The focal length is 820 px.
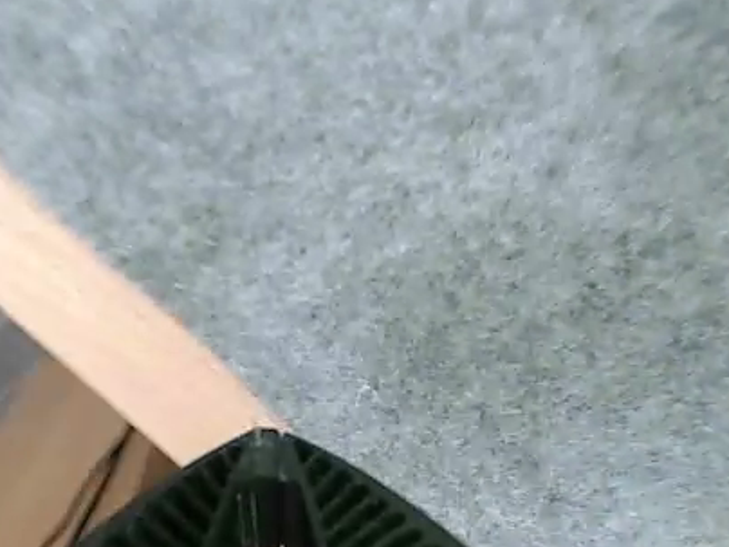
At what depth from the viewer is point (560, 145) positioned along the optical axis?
150mm

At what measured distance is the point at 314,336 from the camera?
162 millimetres

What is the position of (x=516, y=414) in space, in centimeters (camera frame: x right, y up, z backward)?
(3.2, -2.9, -17.3)

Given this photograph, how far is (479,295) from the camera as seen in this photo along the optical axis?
161 mm

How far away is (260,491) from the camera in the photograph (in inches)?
4.52

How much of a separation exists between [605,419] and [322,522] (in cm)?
9.2

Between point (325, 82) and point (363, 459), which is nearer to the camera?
point (325, 82)

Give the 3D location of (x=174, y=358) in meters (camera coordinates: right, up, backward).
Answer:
(-0.038, -0.017, -0.163)

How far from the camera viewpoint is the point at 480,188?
152 millimetres

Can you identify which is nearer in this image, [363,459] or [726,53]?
[726,53]

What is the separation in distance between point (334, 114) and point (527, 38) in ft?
0.113

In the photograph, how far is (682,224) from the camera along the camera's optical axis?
0.519 ft

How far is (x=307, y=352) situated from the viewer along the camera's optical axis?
16.3 centimetres

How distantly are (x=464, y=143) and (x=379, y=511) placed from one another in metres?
0.071

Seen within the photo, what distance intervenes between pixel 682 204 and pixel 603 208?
14 mm

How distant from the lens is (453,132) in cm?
14.8

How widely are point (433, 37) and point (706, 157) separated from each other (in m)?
0.054

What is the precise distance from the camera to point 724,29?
14.4 cm

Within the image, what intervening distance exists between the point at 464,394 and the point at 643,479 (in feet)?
0.153

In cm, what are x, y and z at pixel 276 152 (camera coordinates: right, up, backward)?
(-1.6, 2.2, -14.7)
